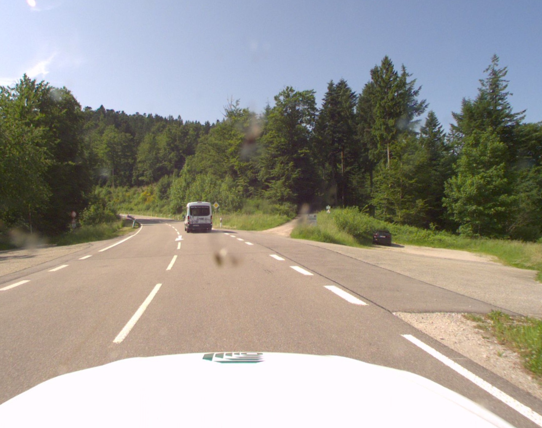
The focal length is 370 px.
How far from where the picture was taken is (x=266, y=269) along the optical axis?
10.2 metres

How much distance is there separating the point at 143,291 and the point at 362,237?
1366 inches

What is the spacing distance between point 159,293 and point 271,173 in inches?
2154

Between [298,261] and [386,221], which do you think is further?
[386,221]

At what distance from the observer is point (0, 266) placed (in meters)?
12.9

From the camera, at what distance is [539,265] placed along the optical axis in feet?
40.7

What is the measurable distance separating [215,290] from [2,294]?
4.61 m

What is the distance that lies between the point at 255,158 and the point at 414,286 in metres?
59.5

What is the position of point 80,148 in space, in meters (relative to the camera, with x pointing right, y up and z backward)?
(-35.79, 12.08, -65.01)

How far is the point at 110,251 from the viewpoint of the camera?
15.9 meters

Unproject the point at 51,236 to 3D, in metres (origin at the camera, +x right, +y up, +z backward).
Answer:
(-30.75, -3.05, -48.24)

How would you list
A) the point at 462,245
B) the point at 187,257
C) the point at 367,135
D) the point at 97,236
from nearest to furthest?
1. the point at 187,257
2. the point at 97,236
3. the point at 462,245
4. the point at 367,135

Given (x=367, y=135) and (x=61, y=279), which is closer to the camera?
(x=61, y=279)

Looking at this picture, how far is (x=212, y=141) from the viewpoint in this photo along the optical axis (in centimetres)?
7433

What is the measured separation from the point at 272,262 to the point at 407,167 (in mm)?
43376

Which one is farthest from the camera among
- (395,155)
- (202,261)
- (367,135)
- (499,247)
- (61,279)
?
(367,135)

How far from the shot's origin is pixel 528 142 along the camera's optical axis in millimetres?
61375

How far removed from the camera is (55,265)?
11.7 meters

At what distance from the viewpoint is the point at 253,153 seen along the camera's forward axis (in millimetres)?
69891

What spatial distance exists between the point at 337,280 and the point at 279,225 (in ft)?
117

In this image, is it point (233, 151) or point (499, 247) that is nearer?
point (499, 247)

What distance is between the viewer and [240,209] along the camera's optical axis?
55806mm

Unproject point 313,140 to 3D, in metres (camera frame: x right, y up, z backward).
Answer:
(6.71, 12.09, -62.79)
